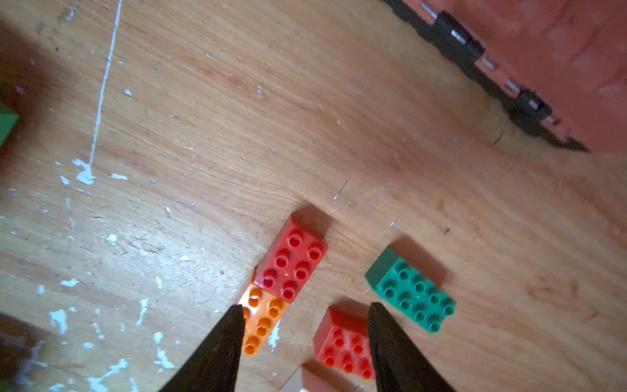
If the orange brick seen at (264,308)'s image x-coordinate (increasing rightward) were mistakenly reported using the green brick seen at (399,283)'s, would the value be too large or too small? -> Too large.
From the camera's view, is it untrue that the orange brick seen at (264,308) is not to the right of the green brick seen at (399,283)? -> No.
